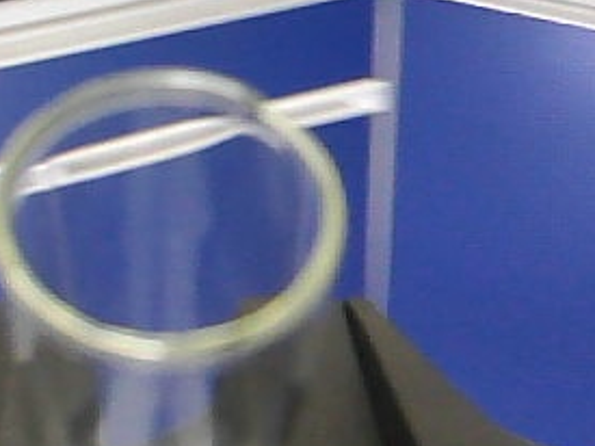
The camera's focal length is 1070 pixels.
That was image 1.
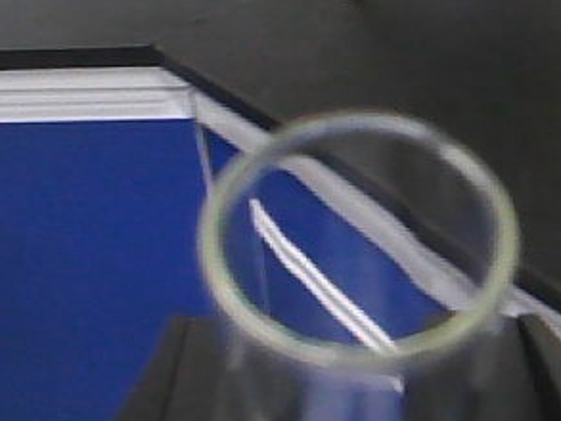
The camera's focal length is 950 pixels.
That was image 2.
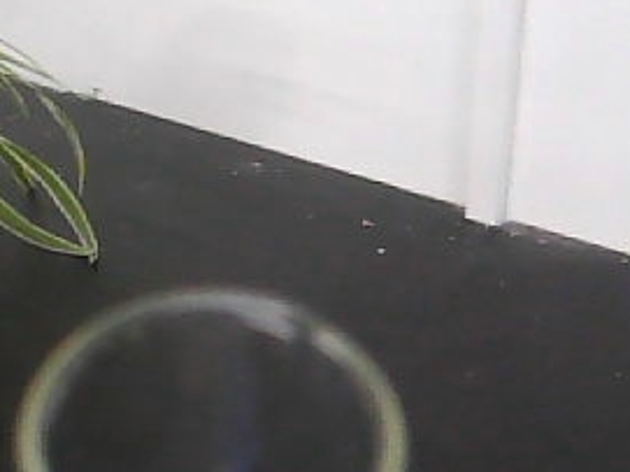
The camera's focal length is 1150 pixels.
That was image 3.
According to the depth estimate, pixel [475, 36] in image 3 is 81.4 centimeters from the camera.
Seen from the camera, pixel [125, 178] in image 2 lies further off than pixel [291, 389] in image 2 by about 94.8 centimeters.
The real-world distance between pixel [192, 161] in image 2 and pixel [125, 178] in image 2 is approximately 7.8 centimeters.
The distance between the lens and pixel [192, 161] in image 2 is 101.0 centimeters.
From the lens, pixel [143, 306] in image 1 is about 9.9 centimeters away.
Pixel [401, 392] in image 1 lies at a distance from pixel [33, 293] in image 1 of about 3.4 centimeters.
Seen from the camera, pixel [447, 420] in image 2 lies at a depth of 8.5 centimeters.
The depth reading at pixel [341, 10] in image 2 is 90.5 centimeters.
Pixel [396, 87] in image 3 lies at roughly 86.9 centimeters from the camera.
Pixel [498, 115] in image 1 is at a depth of 109.7 centimeters.
